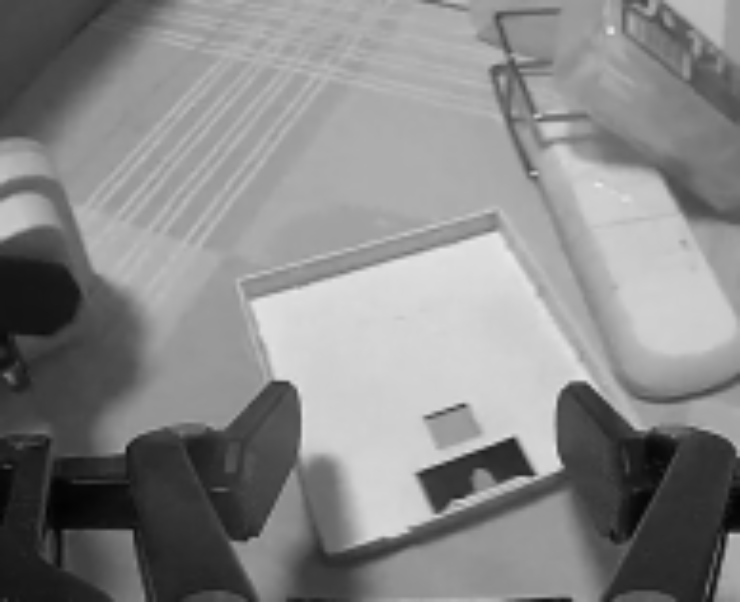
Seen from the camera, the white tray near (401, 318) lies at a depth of 8 inches.
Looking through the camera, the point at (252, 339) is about 8 inches away.
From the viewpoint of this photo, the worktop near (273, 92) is 11 inches away.
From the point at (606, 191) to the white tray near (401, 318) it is 3 inches.
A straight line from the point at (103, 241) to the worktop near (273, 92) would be 4 inches long.
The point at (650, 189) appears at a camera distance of 9 inches.
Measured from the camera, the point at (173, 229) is 9 inches away.
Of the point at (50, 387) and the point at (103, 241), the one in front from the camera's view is the point at (50, 387).
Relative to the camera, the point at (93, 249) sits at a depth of 9 inches.
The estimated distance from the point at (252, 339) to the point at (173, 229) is 2 inches.
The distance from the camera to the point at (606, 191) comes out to 9 inches.
